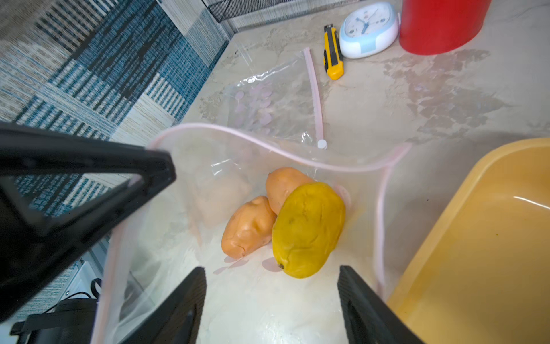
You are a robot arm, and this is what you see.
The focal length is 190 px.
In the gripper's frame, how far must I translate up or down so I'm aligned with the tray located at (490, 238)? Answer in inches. For the arm to point straight at the tray located at (490, 238), its up/down shift in the tool frame is 2.2 in down.
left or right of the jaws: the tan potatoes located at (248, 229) Left.
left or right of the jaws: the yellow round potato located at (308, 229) Right.
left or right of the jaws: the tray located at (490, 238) Right.
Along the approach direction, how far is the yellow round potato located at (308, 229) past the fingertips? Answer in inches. Roughly 2.7 in.
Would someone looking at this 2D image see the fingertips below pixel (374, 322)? No.
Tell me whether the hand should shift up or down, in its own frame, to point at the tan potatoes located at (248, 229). In gripper coordinates, the vertical direction toward the tan potatoes located at (248, 229) is down.
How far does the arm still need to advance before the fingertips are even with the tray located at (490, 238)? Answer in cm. I'd say 8.4 cm.
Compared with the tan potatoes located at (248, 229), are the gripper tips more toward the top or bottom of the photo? The gripper tips are nearer the bottom of the photo than the tan potatoes located at (248, 229).
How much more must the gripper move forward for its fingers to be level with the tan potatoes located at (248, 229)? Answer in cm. Looks like 12.9 cm.
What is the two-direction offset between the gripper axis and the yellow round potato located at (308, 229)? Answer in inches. It's 1.2 in to the right and 1.3 in down in the gripper's frame.
